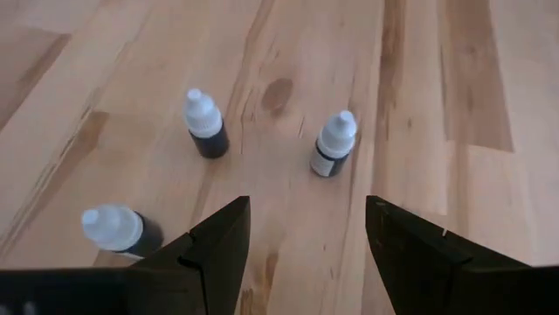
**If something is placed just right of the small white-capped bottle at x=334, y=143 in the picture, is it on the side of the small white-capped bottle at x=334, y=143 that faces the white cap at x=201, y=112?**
no

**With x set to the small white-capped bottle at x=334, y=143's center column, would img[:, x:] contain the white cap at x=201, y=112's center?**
no

